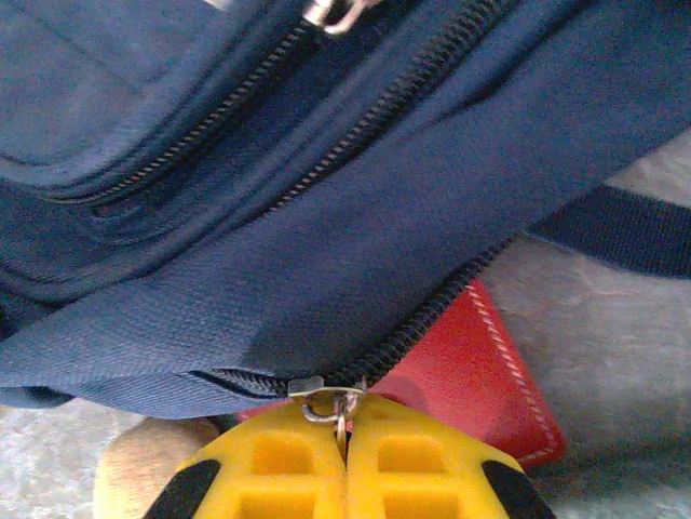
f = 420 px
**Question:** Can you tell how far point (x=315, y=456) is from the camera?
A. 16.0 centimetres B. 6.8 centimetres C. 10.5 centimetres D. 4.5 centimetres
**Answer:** B.

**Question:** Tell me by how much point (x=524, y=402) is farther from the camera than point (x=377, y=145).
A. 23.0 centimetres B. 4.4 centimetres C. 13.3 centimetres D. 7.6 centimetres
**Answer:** B.

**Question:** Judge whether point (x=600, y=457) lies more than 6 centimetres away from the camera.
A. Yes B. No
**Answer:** A.

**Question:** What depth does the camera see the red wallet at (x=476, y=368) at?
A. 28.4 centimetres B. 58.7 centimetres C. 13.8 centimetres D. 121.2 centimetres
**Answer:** C.

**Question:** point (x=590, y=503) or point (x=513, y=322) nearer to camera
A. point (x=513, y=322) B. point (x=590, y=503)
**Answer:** B.

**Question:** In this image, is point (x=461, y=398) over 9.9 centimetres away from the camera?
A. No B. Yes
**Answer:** B.

